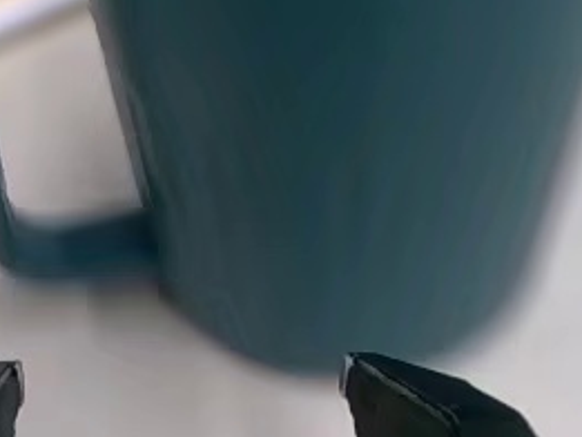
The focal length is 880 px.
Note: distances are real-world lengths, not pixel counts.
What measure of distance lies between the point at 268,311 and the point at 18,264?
0.168 ft

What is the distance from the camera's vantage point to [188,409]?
6.41 inches

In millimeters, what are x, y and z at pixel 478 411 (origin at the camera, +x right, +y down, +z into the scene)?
(16, 17, 78)

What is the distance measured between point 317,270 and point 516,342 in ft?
0.166

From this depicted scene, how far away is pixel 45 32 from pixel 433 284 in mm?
148

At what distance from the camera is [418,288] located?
147mm

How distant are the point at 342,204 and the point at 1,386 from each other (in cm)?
6.0

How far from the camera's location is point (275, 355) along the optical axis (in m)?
0.160

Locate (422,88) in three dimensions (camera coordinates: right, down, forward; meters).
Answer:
(0.016, -0.016, 0.117)

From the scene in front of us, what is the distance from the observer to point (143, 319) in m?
0.177

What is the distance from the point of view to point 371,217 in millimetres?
133

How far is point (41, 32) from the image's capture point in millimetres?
245

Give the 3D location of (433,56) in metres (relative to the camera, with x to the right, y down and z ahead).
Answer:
(0.017, -0.019, 0.114)

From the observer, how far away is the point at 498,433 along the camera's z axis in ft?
0.245

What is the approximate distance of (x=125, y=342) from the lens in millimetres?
173

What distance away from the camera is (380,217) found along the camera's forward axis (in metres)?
0.133
